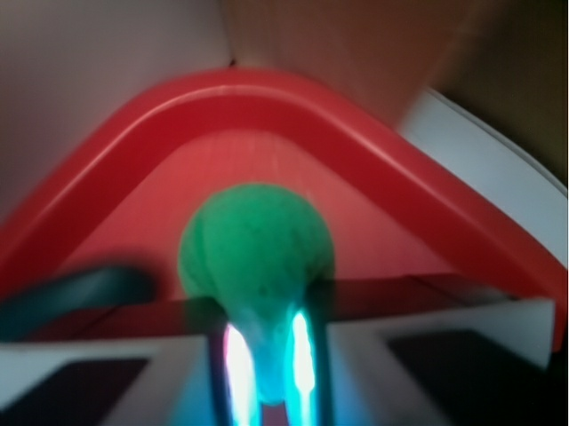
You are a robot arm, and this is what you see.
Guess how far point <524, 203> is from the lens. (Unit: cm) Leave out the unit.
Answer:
11
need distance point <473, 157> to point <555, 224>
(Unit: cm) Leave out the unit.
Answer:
4
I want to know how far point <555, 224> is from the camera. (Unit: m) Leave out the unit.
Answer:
0.11
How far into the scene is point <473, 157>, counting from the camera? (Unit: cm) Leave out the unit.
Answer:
11
